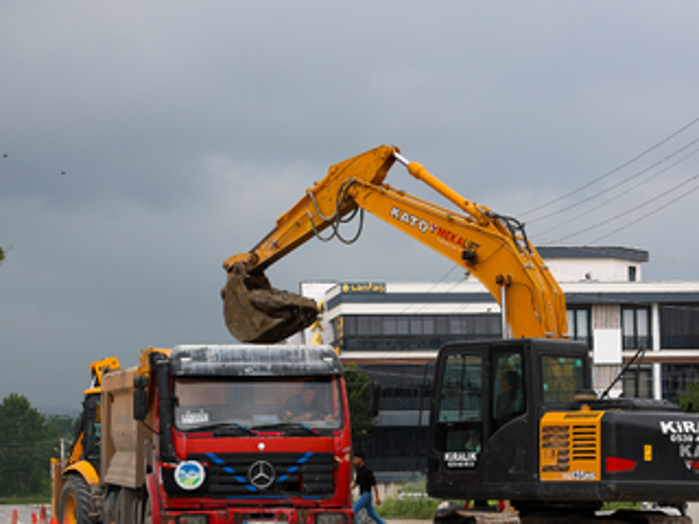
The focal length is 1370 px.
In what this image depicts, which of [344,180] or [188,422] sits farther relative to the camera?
[344,180]

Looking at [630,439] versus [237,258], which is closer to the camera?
[630,439]

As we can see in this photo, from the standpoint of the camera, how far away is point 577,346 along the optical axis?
17.6m

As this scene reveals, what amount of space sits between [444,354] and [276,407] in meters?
2.36

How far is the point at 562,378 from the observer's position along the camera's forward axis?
17.4m

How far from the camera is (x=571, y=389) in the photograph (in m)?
17.5

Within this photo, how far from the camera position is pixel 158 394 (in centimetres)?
1762

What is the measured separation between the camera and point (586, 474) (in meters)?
16.6

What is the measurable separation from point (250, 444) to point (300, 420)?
2.50 ft

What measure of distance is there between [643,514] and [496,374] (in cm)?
266

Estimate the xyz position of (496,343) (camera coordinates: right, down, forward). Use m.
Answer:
(1.88, 1.05, 17.59)

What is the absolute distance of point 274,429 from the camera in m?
17.6

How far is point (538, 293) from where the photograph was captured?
59.7 feet

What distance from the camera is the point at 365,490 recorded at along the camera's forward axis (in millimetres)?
25052

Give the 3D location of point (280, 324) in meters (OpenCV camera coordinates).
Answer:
(-1.08, 0.98, 21.48)

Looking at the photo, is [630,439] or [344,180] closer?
[630,439]

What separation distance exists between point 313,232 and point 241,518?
656 cm

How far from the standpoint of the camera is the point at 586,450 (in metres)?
16.7

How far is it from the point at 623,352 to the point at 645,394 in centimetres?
283

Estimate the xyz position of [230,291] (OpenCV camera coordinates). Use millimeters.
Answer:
(-1975, 489, 22598)

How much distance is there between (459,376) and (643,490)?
9.42ft
